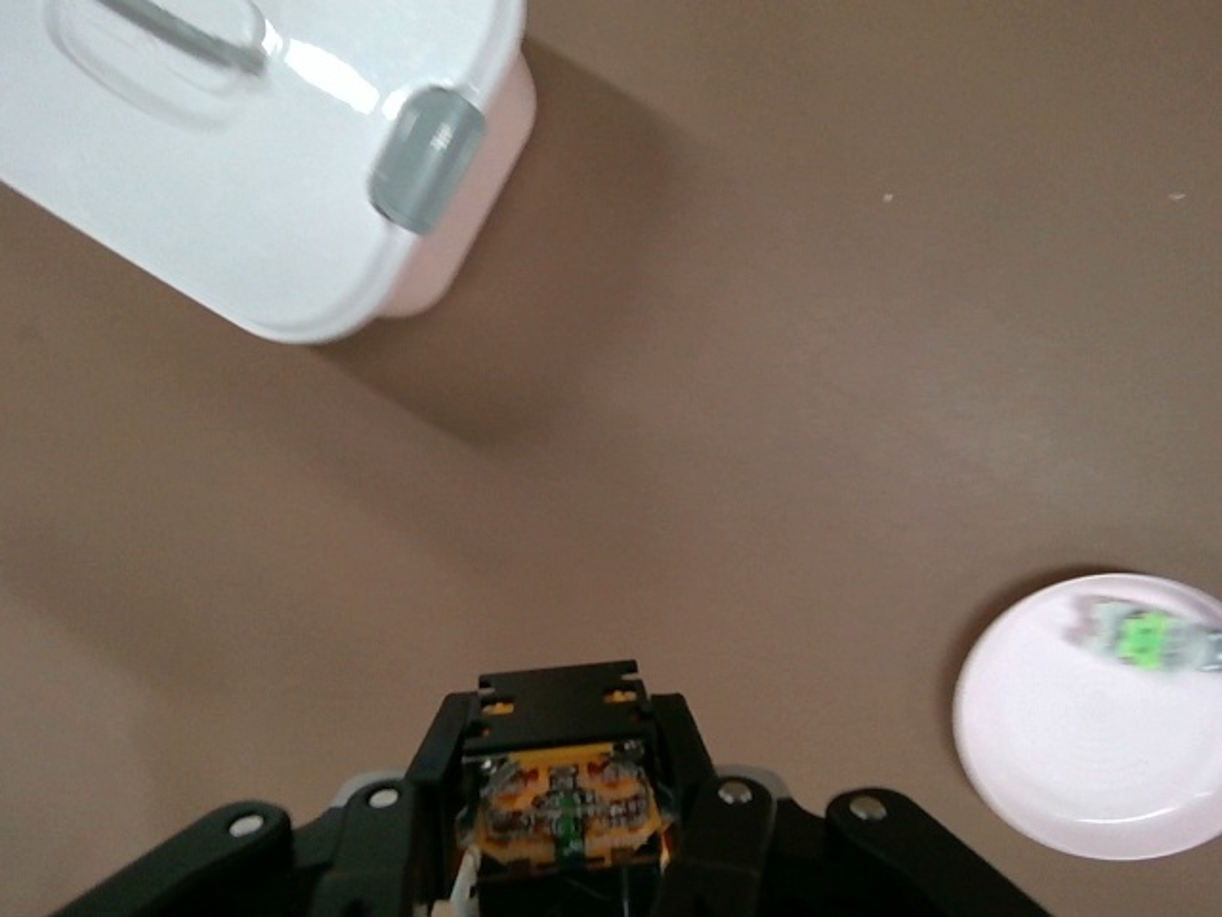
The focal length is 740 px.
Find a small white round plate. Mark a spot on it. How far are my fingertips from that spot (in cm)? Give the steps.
Where the fingertips would meet: pixel (566, 730), depth ≈ 16.4 cm
Small white round plate: pixel (1093, 749), depth ≈ 47.5 cm
Ahead = object depth - fingertip depth = 47.5 - 16.4 = 31.1 cm
Right of the fingertips ≈ 32.1 cm
Down from the fingertips ≈ 12.7 cm
Total distance = √(ahead² + right² + down²) = √(31.1² + 32.1² + 12.7²) = 46.5 cm
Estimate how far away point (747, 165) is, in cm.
47.7
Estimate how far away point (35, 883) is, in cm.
61.5
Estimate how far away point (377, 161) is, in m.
0.354
